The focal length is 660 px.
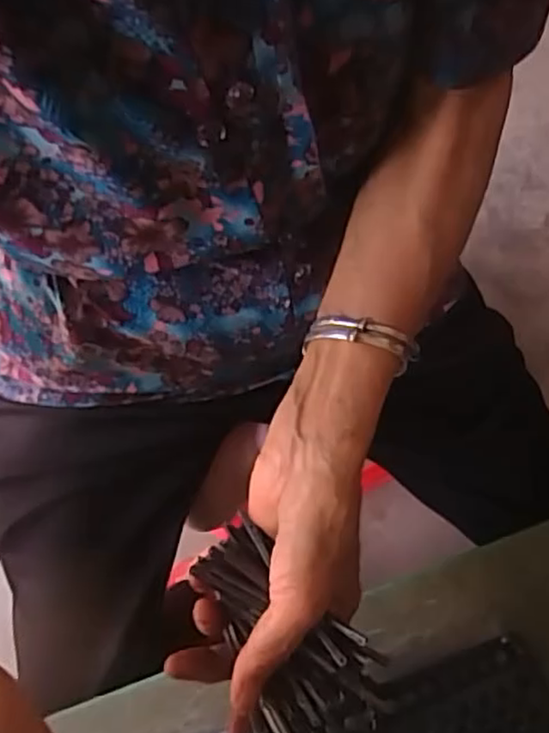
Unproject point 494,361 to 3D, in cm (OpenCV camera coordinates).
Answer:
(17.9, -0.4, 52.1)

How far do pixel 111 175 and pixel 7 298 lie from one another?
0.19 meters

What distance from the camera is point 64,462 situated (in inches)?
21.03

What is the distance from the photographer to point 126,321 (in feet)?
1.38

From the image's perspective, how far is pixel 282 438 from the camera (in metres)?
0.33

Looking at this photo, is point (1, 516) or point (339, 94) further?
point (1, 516)

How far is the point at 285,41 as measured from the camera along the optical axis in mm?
275

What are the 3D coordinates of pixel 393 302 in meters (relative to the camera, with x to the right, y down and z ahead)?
(0.062, -0.033, 0.343)

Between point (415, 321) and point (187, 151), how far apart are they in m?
0.14

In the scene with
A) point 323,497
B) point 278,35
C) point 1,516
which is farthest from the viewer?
point 1,516

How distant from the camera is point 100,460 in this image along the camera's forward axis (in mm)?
544

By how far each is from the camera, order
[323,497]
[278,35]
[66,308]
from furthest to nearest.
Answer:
[66,308]
[323,497]
[278,35]

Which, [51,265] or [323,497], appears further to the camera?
[51,265]

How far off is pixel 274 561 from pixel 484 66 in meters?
0.27

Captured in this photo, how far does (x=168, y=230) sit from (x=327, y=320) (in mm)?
92

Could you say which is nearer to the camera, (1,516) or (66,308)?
(66,308)

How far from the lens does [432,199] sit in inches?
13.96

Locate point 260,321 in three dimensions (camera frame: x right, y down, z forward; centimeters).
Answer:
(-0.7, -2.8, 43.6)

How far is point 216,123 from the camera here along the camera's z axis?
30.3 cm

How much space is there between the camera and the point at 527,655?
350 millimetres

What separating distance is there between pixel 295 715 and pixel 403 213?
0.26 m

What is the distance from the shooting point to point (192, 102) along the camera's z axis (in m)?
0.29

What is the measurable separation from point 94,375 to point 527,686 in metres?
0.34
